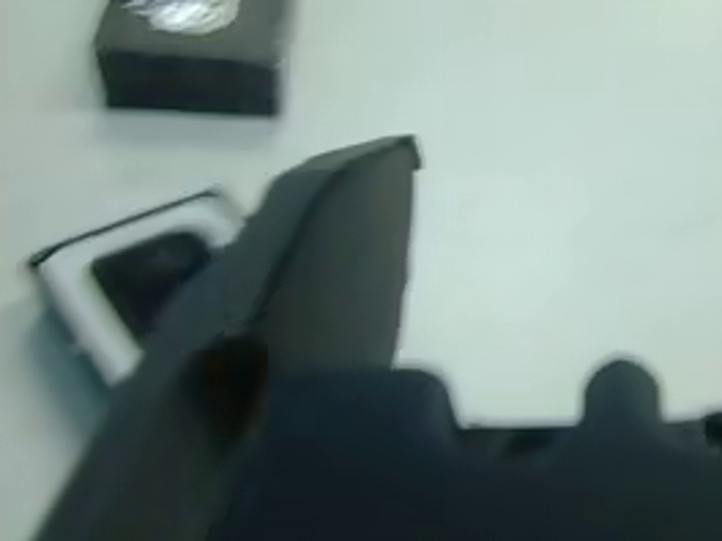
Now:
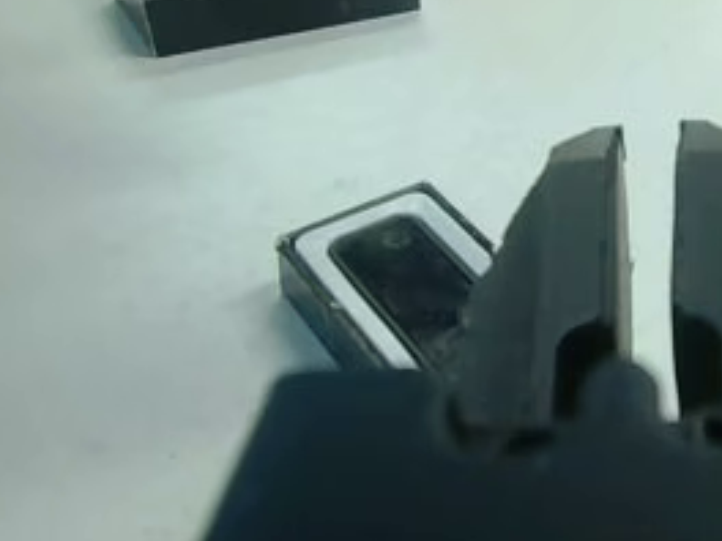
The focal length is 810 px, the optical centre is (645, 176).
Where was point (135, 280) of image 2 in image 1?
out of view
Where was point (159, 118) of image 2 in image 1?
out of view
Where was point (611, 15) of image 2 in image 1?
out of view
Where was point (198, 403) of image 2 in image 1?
out of view
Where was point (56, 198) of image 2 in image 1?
out of view
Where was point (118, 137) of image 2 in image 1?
out of view
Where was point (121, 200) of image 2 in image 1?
out of view
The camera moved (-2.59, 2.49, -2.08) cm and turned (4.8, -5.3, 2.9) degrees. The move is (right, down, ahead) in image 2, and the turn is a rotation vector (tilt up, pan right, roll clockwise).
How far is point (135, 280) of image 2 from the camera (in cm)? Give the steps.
Match in image 1: out of view, so can't triangulate
Depth: about 23.0 cm
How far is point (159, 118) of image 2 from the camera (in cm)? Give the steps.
Match in image 1: out of view, so can't triangulate
Depth: about 28.6 cm
